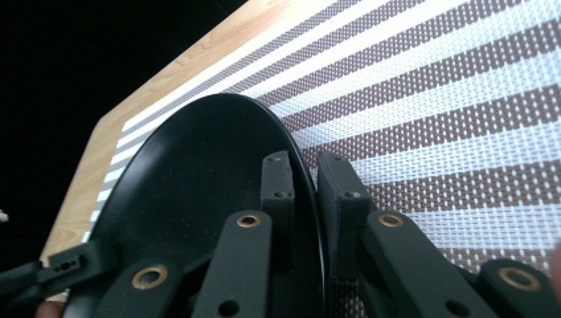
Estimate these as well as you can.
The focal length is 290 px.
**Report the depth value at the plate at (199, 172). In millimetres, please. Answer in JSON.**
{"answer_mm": 175}

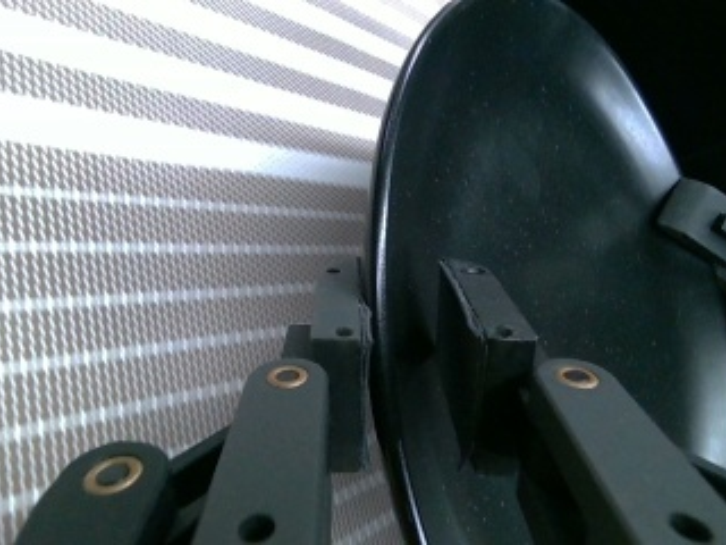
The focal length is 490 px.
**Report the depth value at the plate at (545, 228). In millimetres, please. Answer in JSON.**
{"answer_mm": 177}

